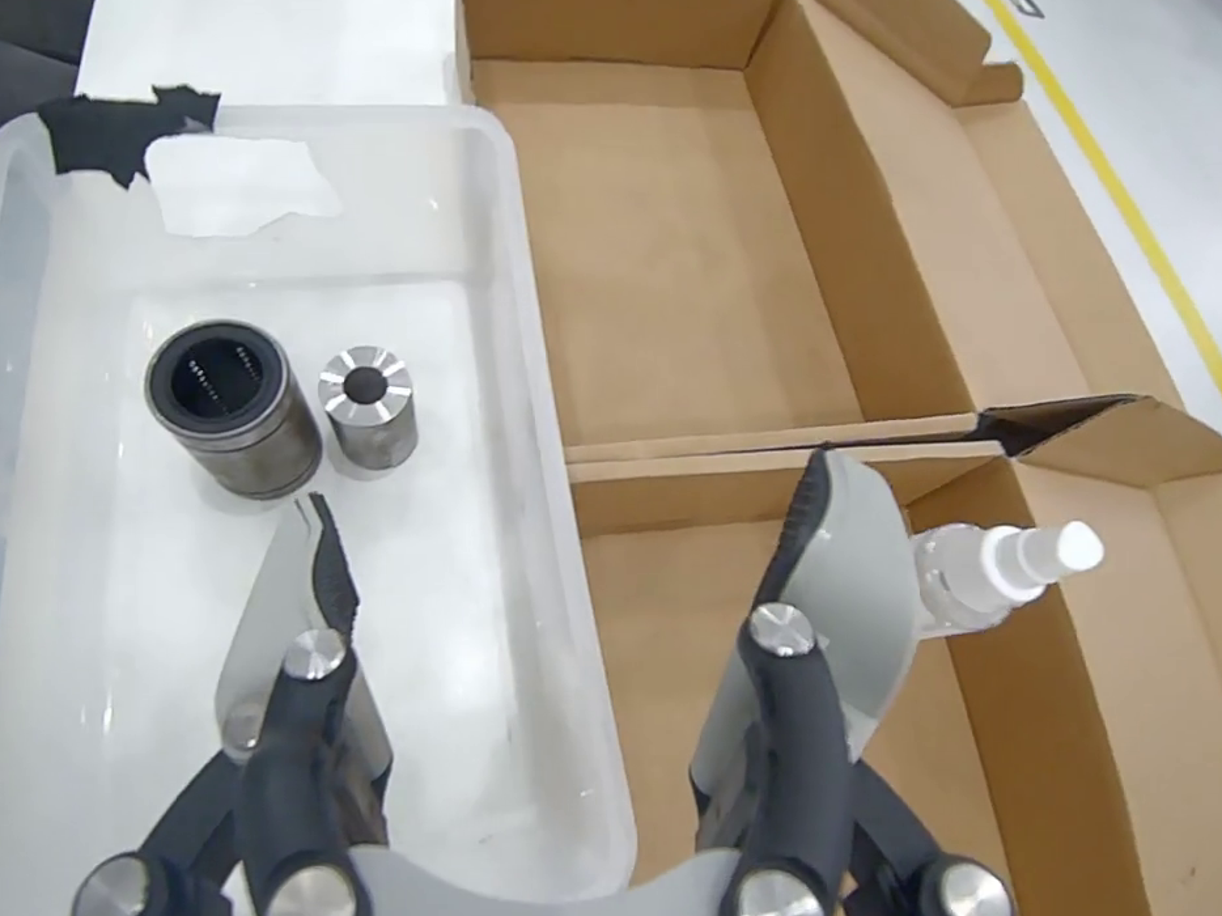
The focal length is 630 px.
Q1. Horizontal centring check: should the metal cylinder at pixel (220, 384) move left or right, with the camera held still?
A. left
B. right
A1. B

Q2. With fingers that open to 1 inch, is the metal cylinder narrow enough for the gripper to close around it?
A. No
B. Yes
A2. A

Q3. Going by the picture alone, is the white tray at pixel (87, 571) up or down from the metal cylinder? Pick one.
A. down
B. up
A3. A

